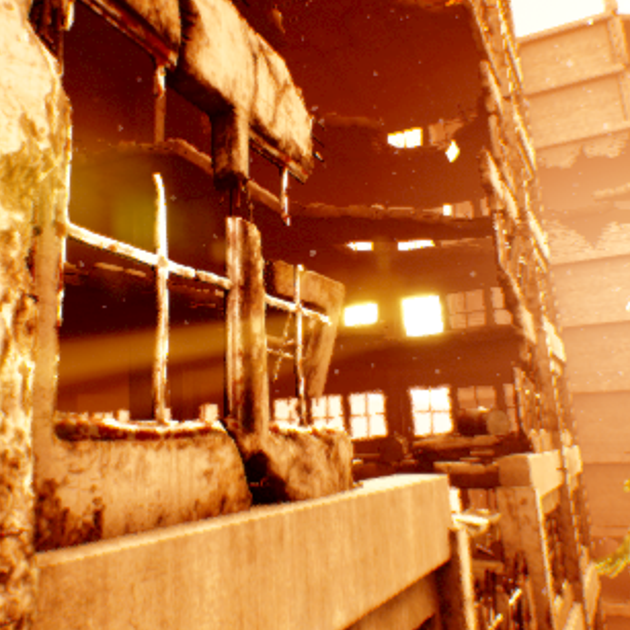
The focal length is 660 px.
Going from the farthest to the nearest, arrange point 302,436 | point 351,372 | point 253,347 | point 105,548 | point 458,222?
point 351,372
point 458,222
point 302,436
point 253,347
point 105,548

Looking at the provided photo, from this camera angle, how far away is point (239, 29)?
12.4 ft

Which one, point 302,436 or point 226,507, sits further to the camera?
point 302,436

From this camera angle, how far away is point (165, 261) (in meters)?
2.98

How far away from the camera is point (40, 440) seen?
6.87 feet

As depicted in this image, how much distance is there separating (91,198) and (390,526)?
11.4 metres

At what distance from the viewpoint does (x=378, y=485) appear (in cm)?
481

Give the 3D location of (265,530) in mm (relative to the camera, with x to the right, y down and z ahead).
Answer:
(-240, 980, 3102)

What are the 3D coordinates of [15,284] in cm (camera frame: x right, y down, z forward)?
(-87, -9, 184)

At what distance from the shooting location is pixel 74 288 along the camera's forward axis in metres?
9.33

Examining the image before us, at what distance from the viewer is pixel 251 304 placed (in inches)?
139

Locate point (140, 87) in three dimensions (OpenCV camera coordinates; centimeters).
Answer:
(-419, -546, 1503)

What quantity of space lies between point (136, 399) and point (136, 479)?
1172 centimetres

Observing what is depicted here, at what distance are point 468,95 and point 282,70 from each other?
64.0 ft

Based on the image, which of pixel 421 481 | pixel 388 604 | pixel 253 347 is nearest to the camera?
pixel 253 347

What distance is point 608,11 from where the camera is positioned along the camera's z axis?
33.7 m

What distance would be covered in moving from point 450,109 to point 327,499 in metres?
20.9

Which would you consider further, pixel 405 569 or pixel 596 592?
pixel 596 592

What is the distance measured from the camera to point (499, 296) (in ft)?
113

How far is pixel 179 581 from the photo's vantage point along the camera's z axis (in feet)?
8.15

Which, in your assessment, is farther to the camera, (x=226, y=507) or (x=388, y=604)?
(x=388, y=604)

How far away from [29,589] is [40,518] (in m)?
0.30

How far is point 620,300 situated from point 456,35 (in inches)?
715
